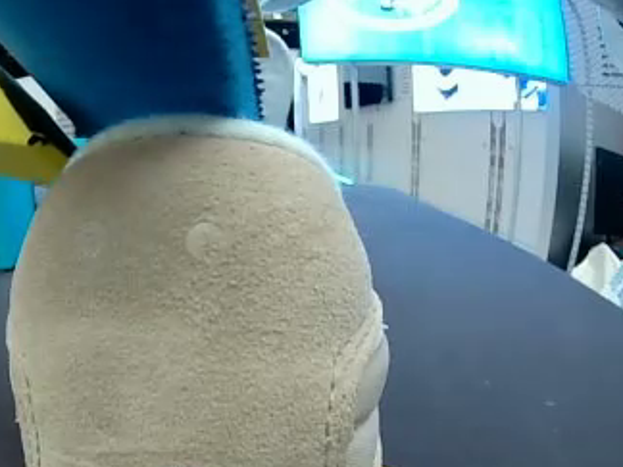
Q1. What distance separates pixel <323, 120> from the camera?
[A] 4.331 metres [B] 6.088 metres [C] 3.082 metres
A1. [B]

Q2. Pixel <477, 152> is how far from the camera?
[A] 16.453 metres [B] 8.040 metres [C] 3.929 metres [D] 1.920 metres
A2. [C]

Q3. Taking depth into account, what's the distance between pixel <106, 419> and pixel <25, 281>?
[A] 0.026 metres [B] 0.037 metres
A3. [A]

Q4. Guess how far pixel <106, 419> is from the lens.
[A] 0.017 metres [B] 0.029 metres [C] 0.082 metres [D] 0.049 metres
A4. [D]

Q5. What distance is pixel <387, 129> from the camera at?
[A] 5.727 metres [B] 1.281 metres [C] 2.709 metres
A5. [A]

